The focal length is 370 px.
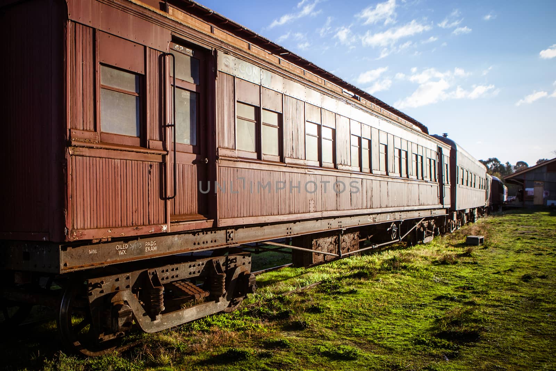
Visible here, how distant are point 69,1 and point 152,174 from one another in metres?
1.74

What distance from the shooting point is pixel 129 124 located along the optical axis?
12.7 ft

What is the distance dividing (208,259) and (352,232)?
4.75 m

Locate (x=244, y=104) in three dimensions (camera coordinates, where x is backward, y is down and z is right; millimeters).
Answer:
(-5316, -1152, -479)

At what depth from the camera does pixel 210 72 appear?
472 cm

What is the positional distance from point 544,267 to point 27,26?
10482 millimetres

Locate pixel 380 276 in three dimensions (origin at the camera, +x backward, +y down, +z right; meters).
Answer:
(-7.77, 1.90, 2.14)

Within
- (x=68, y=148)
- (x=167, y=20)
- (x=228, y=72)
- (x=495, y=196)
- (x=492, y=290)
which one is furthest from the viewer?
(x=495, y=196)

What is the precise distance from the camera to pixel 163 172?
13.4 ft

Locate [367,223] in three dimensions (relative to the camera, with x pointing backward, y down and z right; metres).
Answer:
(-8.70, 0.89, 2.09)

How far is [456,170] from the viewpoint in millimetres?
17344

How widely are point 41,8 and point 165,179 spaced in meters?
1.95

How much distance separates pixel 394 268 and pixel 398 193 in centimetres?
269

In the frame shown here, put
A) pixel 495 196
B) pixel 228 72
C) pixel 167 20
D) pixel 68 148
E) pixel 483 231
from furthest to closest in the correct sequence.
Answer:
pixel 495 196
pixel 483 231
pixel 228 72
pixel 167 20
pixel 68 148

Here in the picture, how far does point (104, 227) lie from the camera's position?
353 centimetres

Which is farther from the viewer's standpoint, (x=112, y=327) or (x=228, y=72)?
(x=228, y=72)

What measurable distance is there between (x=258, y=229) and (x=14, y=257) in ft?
9.63

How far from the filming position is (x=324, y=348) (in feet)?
13.7

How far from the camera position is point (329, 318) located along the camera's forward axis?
5.27m

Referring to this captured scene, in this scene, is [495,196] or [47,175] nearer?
[47,175]

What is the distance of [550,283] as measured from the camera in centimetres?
707

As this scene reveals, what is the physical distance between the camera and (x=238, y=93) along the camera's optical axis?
512 centimetres

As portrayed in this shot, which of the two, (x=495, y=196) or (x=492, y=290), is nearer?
(x=492, y=290)
